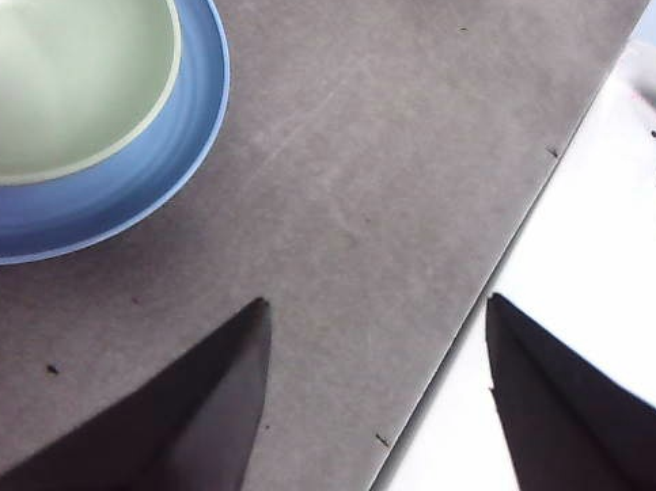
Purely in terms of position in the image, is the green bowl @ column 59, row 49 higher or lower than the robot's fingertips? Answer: higher
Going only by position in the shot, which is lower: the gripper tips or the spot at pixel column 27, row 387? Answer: the spot at pixel column 27, row 387
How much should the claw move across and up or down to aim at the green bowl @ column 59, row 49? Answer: left 14.8 cm, then up 2.2 cm
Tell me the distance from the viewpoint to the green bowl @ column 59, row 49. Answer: 28.2 cm
